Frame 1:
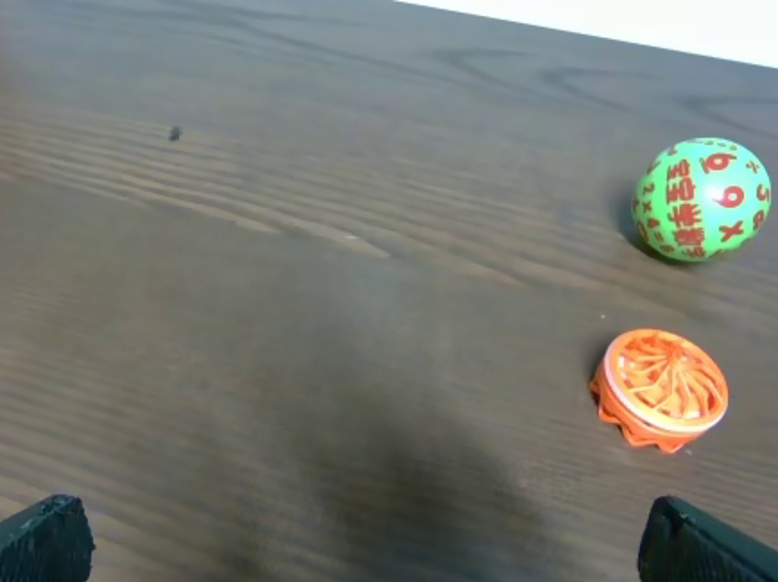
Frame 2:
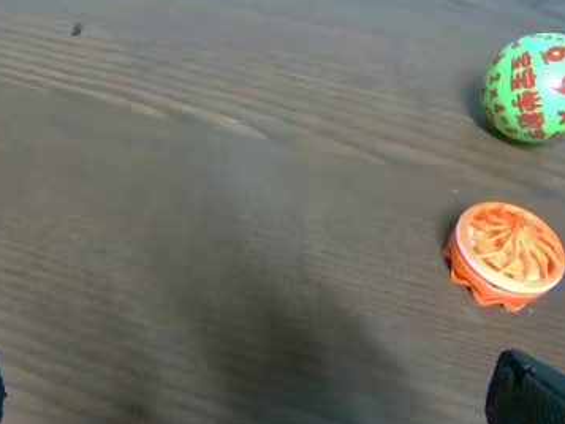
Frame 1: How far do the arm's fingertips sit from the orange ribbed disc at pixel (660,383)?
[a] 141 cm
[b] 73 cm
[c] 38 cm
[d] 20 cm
[d] 20 cm
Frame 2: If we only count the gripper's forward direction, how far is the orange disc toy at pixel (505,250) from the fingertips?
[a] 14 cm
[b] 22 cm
[a] 14 cm
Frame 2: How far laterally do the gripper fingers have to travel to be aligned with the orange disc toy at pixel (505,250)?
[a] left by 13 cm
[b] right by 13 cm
[b] right by 13 cm
